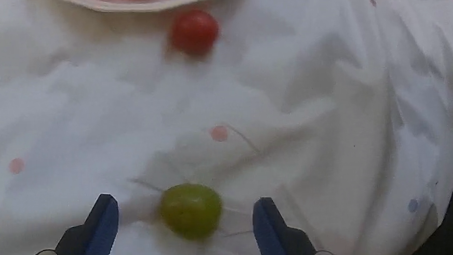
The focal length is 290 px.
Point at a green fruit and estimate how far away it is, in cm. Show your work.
Position in the image: (189, 207)
Edges: (160, 203), (219, 218)
Apparent size = √((219 − 160)² + (218 − 203)²) = 61 px
Actual size ≈ 3.1 cm
Distance = focal length × actual size ÷ apparent size = 290 × 3.1 ÷ 61 = 14.7 cm
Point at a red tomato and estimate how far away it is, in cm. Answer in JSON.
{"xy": [194, 33], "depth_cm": 18.1}
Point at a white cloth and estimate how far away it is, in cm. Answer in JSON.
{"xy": [341, 83], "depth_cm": 18.0}
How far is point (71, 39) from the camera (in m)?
0.190
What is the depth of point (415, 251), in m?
0.155
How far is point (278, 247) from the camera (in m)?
0.083
